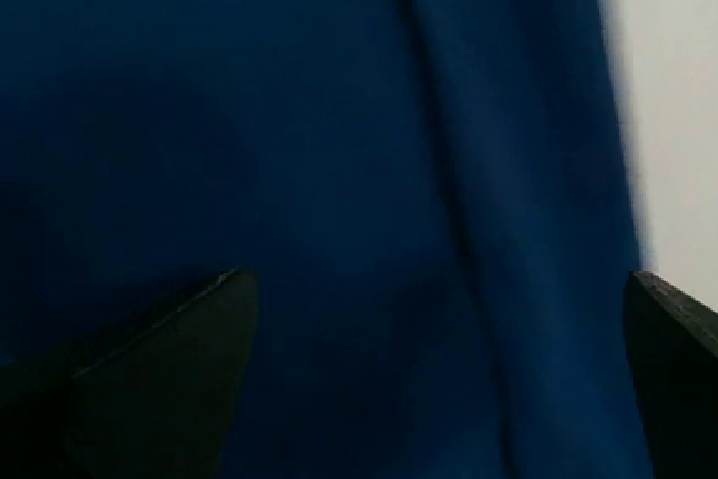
lateral correction for the blue cloth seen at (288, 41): left
remaining TCP advance to the blue cloth (centimeters): 5.0
